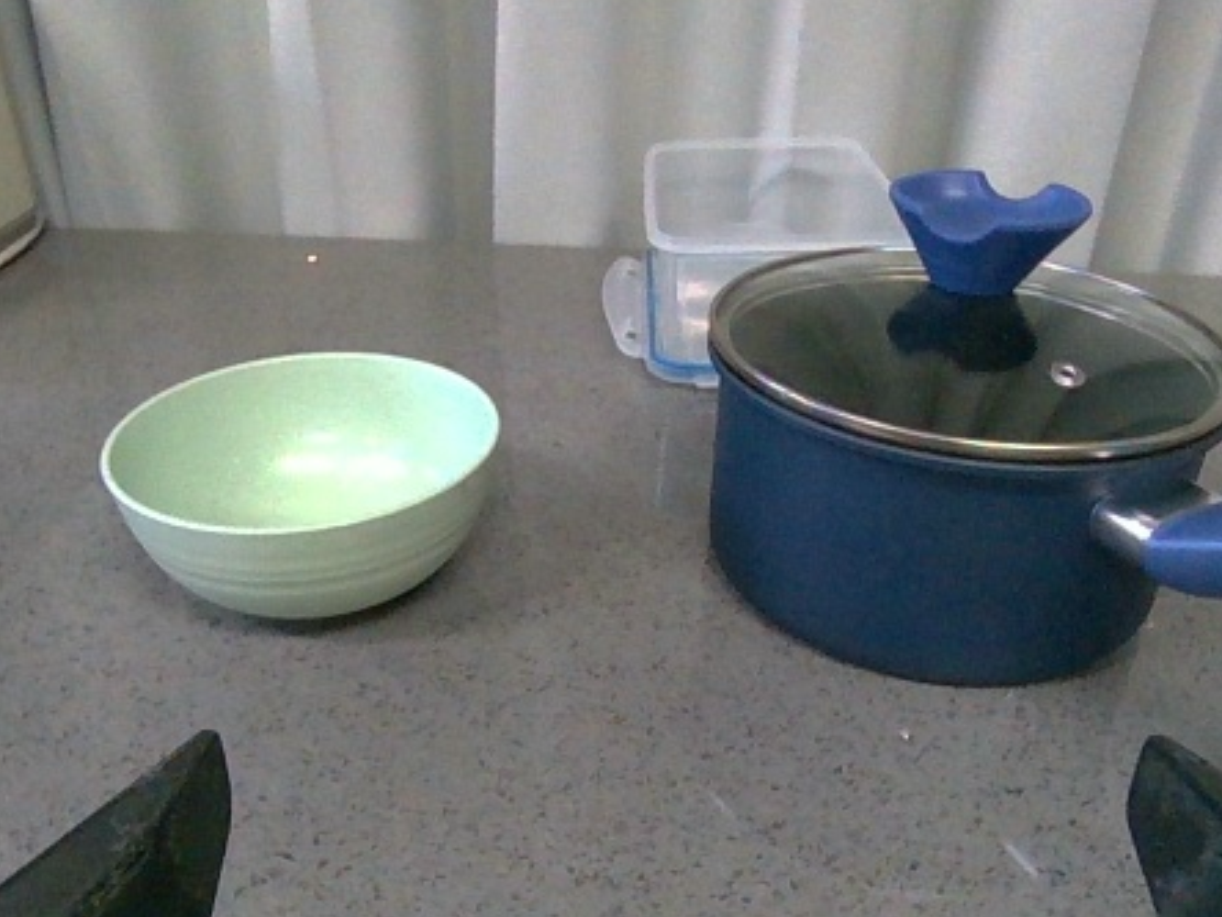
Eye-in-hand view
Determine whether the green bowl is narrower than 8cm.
no
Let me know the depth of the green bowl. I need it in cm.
43cm
